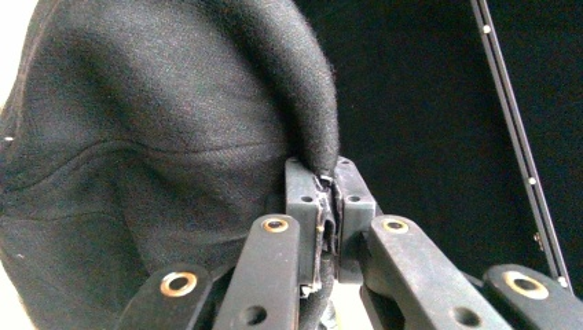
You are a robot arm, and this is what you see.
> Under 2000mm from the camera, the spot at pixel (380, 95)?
yep
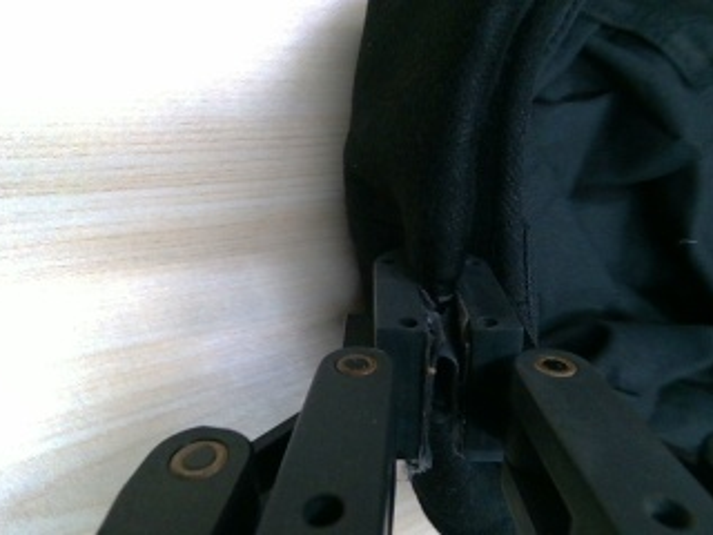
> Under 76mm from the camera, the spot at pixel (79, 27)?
nope
